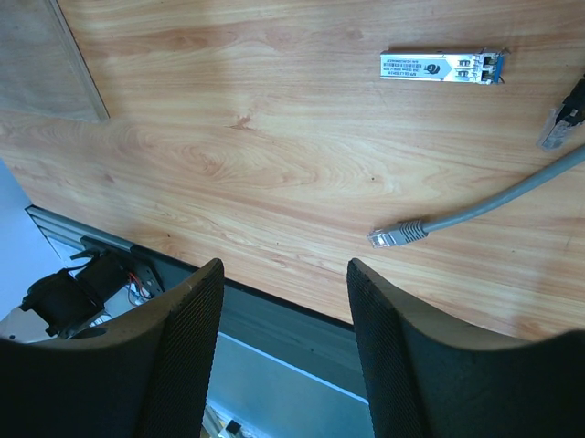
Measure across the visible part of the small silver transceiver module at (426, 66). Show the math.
True size ≈ 5.6 cm
Opposite edges: (381, 66), (502, 66)
Size in pixels = 502 − 381 = 121 px
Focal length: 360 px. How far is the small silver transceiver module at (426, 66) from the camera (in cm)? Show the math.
Distance from the camera = focal length × true size ÷ size in pixels = 360 × 5.6 ÷ 121 = 16.7 cm
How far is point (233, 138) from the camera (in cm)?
28.8
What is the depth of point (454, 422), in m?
0.060
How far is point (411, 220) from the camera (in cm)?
24.2
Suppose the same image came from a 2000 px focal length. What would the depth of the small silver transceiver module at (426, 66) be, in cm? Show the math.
Distance from the camera = focal length × true size ÷ size in pixels = 2000 × 5.6 ÷ 121 = 92.6 cm
